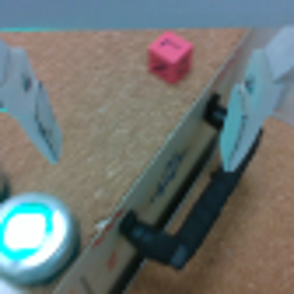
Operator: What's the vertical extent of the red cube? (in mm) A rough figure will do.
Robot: 37 mm
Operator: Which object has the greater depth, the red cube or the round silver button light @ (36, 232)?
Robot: the red cube
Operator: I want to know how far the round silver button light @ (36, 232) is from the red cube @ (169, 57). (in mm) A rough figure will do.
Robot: 214 mm
